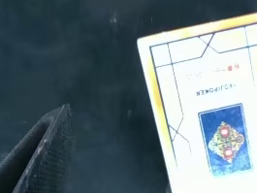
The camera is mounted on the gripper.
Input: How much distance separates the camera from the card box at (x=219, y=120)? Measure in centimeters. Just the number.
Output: 13.9
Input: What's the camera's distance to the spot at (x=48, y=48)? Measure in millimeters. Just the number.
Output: 157
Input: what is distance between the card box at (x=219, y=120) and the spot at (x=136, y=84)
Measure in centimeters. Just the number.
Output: 4.5
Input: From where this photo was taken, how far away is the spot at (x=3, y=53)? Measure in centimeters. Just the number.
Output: 15.9
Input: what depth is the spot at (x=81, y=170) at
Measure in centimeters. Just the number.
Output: 16.1
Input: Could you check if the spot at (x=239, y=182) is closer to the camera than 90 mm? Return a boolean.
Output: false
